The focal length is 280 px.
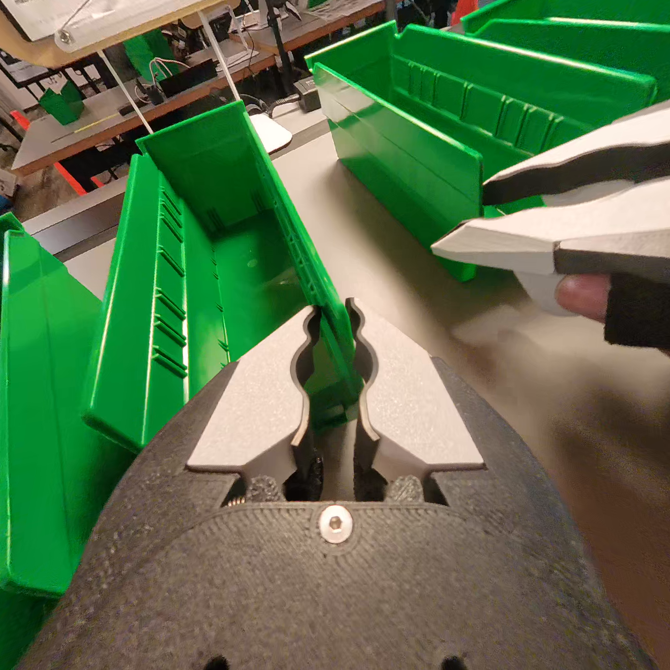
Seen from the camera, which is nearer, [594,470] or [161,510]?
[161,510]

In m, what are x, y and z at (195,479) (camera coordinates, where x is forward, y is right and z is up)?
(0.061, -0.030, -0.032)

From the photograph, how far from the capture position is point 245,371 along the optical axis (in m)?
0.09

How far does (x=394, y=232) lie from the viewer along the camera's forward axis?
10.80 inches

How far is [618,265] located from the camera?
3.61 inches

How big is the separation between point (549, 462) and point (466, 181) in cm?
16.1

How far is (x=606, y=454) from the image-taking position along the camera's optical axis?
149mm

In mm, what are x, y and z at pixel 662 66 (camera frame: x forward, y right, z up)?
(177, 206, 169)

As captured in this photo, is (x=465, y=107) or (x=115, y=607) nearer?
(x=115, y=607)

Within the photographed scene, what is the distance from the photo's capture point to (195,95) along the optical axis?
1.23 metres

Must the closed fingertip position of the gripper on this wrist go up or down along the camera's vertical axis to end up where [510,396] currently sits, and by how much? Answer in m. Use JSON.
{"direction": "down", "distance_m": 0.054}

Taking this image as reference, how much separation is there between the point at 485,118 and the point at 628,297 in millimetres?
215

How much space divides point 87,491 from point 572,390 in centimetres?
25.9

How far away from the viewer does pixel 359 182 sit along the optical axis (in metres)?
0.33

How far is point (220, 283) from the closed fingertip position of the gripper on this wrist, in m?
0.18

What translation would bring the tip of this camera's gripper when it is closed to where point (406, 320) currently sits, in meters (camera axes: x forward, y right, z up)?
(0.065, 0.055, -0.005)

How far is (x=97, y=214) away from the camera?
0.43 meters

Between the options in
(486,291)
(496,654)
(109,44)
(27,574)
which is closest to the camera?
(496,654)

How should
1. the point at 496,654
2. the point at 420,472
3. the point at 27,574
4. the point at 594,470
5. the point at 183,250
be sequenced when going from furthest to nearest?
1. the point at 183,250
2. the point at 594,470
3. the point at 27,574
4. the point at 420,472
5. the point at 496,654

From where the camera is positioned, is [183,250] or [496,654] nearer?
[496,654]

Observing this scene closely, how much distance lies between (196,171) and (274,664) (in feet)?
1.17

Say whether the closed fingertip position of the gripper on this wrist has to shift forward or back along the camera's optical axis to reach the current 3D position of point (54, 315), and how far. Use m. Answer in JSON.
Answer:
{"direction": "forward", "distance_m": 0.033}

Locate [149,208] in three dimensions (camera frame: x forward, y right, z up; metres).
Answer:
(0.217, -0.143, 0.097)

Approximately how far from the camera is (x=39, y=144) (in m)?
1.27

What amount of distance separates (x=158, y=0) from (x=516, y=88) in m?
0.45

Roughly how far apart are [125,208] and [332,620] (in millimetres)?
246

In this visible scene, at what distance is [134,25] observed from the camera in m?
0.35
